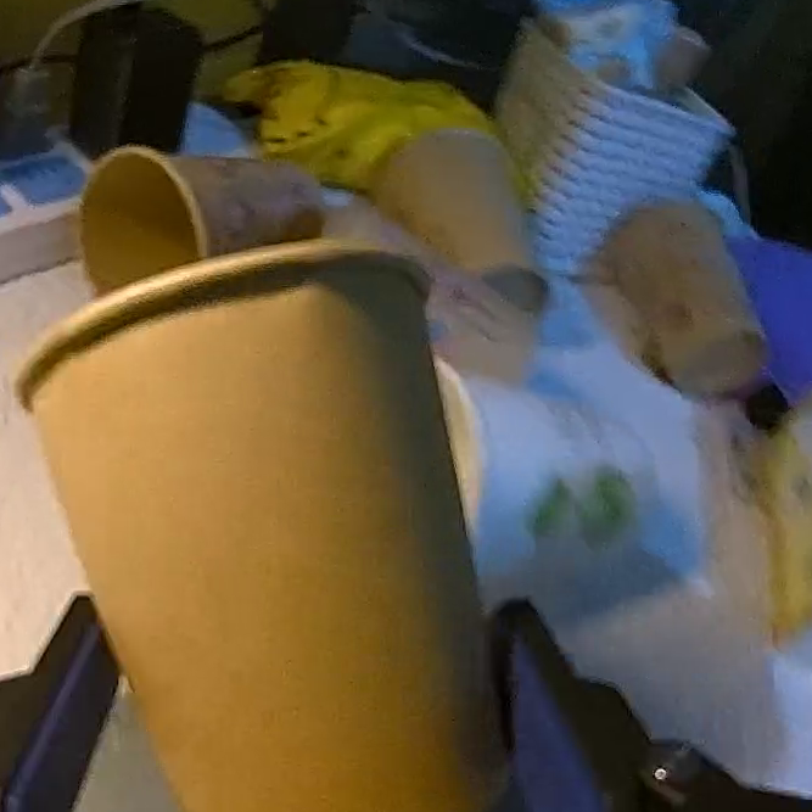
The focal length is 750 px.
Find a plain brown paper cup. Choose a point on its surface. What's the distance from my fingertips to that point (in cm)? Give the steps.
Where the fingertips would meet: pixel (295, 623), depth ≈ 13.1 cm
Plain brown paper cup: pixel (244, 440), depth ≈ 9.1 cm
Ahead = object depth - fingertip depth = 9.1 - 13.1 = -4.0 cm
Right of the fingertips ≈ -0.6 cm
Down from the fingertips ≈ -3.3 cm
Straight-line distance = sqrt(ahead^2 + right^2 + down^2) = sqrt((-4.0)^2 + (-0.6)^2 + (-3.3)^2) = 5.2 cm
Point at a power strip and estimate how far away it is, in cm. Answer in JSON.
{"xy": [0, 231], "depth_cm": 26.6}
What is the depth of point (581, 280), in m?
0.394
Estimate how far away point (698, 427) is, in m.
0.334
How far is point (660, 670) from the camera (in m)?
0.234
